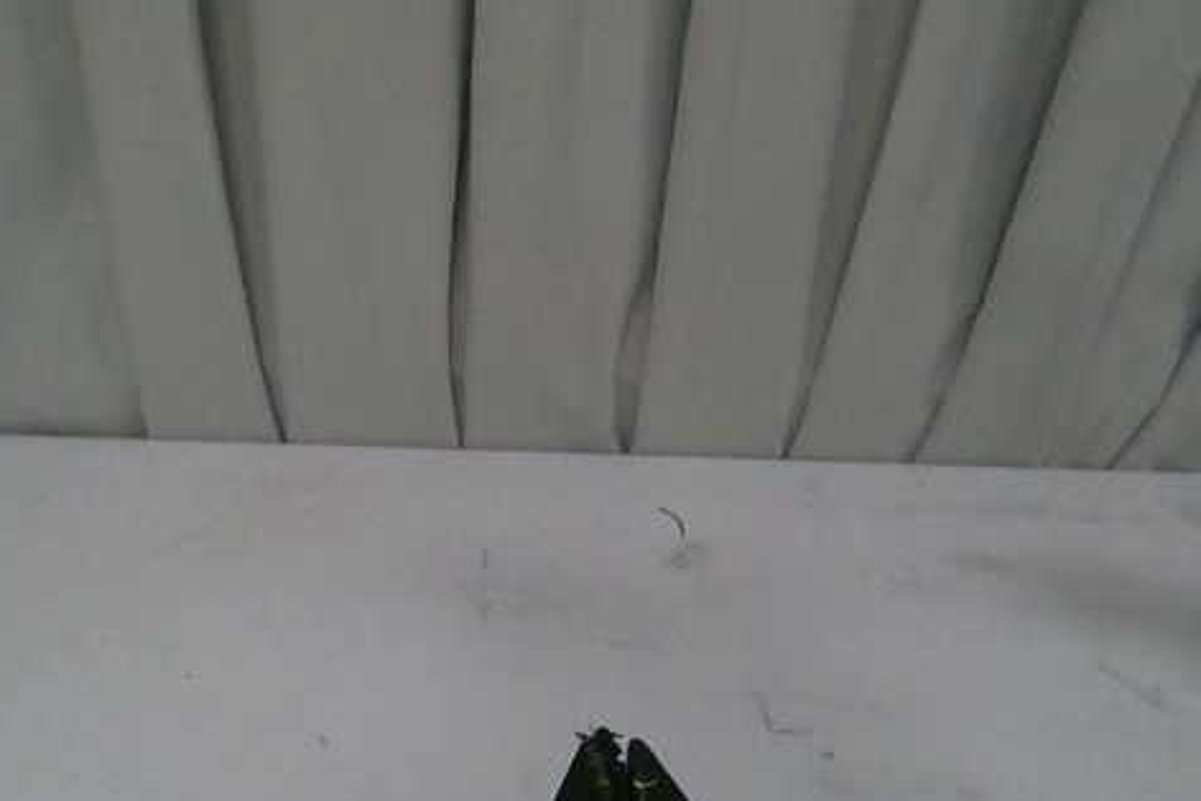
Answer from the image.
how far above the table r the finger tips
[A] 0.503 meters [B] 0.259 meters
B
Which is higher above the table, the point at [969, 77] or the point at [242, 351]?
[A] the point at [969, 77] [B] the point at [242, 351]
A
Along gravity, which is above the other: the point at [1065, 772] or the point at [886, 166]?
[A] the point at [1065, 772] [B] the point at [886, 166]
B
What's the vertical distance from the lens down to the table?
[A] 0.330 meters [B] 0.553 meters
A
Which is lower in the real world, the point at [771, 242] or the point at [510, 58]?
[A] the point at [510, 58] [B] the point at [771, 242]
B
